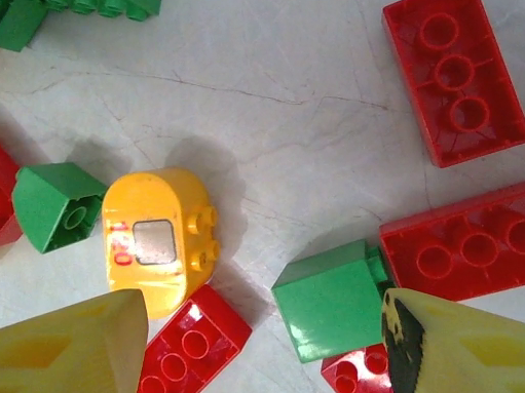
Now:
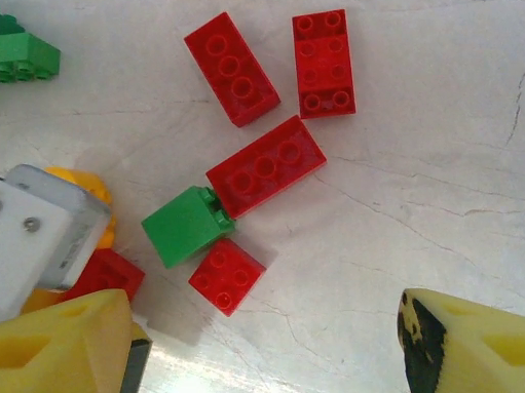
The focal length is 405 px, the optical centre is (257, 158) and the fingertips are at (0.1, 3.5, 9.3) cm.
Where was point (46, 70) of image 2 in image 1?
[144, 10]
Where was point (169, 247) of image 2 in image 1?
[309, 334]
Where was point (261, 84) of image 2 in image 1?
[506, 117]
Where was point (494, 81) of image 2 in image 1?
out of view
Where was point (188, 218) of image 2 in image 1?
[346, 301]
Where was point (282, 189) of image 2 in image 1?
[499, 289]
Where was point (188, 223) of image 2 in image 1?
[345, 307]
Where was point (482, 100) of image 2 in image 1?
out of view
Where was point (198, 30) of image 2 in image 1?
out of view
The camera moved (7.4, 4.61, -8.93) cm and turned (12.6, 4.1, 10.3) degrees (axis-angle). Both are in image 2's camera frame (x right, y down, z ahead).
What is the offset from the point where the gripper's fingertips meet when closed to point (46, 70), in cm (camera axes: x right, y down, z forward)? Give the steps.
Same point in image 1: (144, 10)
Lens distortion: small
Corrected for the turn = (144, 10) rotated by (-12.6, -4.1, -10.3) degrees = (102, 126)
Parallax in x = 102 − 46 = 56 px
Pixels from centre = 102 − 257 = -155 px
Depth = (focal length × move right − pixels from centre × move ahead) / parallax = (405 × 7.4 − (-155) × (-8.93)) / 56 = (2997 − 1384.15) / 56 = 1612.85 / 56 = 28.8 cm
Right of the camera ≈ -15.1 cm
Down from the camera ≈ -6.4 cm
Offset = (right, down, depth) − fingertips = (-15.1, -6.4, 28.8) − (0.1, 3.5, 9.3) = (-15.2, -9.9, 19.5) cm
Is that point where the fingertips would close? no
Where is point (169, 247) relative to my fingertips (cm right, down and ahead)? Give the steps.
Same point in image 1: (309, 334)
Lens distortion: small
Corrected for the turn = (309, 334) rotated by (-12.6, -4.1, -10.3) degrees = (327, 438)
Parallax in y = 438 − 247 = 191 px
Pixels from centre = 438 − 158 = 280 px
Depth = (focal length × move down − pixels from centre × move ahead) / parallax = (405 × 4.61 − 280 × (-8.93)) / 191 = (1867.05 − (-2500.4)) / 191 = 4367.45 / 191 = 22.9 cm
Right of the camera = (x − centre x) × depth / focal length = (169 − 257) × 22.9 / 405 = -5.0 cm
Down from the camera = (y − centre y) × depth / focal length = (247 − 158) × 22.9 / 405 = 5.0 cm
Offset = (right, down, depth) − fingertips = (-5.0, 5.0, 22.9) − (0.1, 3.5, 9.3) = (-5.1, 1.5, 13.6) cm
Is that point where the fingertips would close? no
